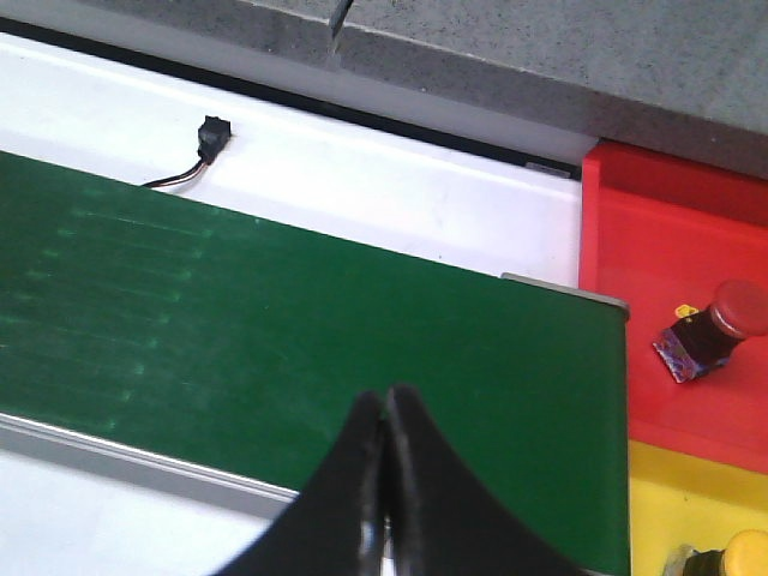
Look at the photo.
Prompt: To hide the part of the red tray at (673,227), which half of the photo should you cover, the left or right? Return JSON.
Response: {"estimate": "right"}

Prompt: With x increasing rightward, is the step dx from the image centre to the red tray at (673,227) positive? Return JSON.
Response: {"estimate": "yes"}

Prompt: If the robot turned its wrist camera as little as possible so that the red button at (739,305) ended up dead centre, would it turn left or right? Return JSON.
Response: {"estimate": "right"}

Prompt: If this photo were rotated 180 degrees, which side would the red button at (739,305) be on, right or left? Return JSON.
Response: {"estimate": "left"}

